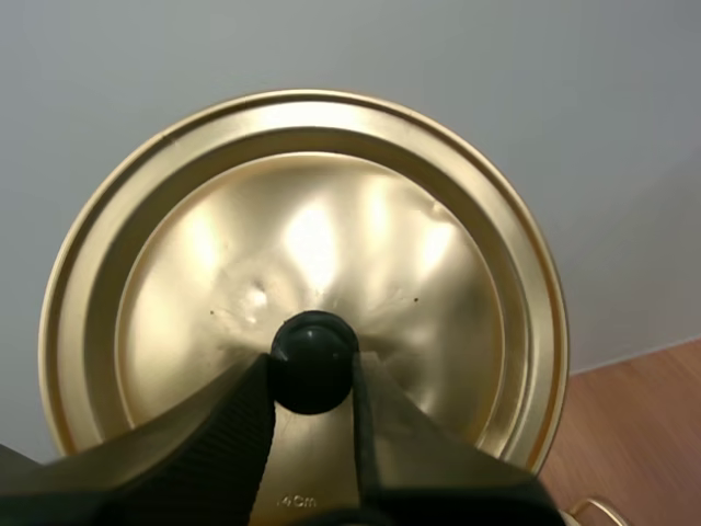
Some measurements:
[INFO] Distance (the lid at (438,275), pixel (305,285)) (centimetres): 4.8
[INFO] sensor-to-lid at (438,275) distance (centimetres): 15.3
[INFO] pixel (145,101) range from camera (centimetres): 24.7
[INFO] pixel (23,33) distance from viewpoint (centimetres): 22.2
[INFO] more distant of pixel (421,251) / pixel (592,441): pixel (592,441)
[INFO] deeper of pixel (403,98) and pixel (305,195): pixel (403,98)
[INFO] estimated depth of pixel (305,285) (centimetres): 15.0
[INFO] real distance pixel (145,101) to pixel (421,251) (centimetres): 19.6
